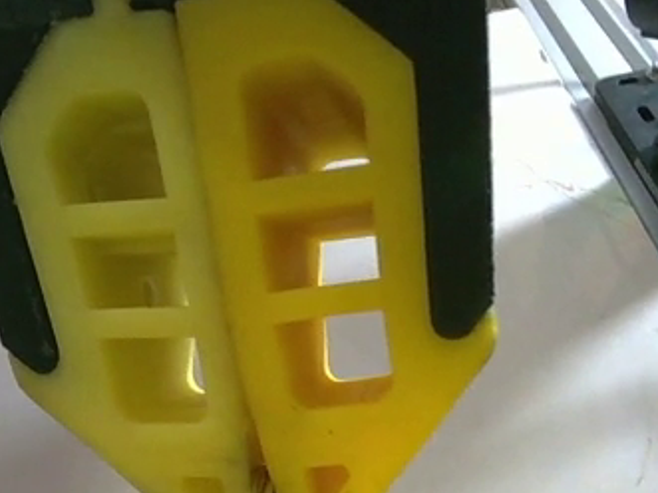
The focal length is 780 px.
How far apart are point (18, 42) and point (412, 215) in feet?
0.13

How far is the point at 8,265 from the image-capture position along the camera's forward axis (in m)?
0.08

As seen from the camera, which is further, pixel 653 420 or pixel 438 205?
pixel 653 420

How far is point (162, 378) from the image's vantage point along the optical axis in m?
0.09

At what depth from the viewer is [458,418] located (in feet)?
1.01

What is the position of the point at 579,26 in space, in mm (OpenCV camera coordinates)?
(161, -141, 538)

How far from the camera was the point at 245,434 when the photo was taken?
8.0 cm

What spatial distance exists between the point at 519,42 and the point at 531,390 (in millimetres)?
292

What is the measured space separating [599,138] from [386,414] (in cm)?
39.4

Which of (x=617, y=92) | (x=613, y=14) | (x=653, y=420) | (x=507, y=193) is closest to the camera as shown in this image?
(x=653, y=420)

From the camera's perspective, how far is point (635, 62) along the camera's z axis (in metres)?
0.49

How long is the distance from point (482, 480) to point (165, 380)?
0.734ft

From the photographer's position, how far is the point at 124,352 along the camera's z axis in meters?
0.08

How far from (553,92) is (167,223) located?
442 mm

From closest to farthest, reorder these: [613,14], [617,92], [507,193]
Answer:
[507,193], [617,92], [613,14]

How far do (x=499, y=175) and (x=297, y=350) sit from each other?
0.36 metres

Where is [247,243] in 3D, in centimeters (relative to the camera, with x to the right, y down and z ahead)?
(-0.8, 0.0, 7.3)

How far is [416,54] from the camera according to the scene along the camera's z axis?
2.67 inches

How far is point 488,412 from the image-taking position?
0.31 meters

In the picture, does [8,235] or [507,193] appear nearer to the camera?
[8,235]

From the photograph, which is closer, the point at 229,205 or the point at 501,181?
the point at 229,205

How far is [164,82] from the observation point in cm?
7.0

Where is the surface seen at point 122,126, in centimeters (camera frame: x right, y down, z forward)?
(-2.0, -1.2, 7.6)
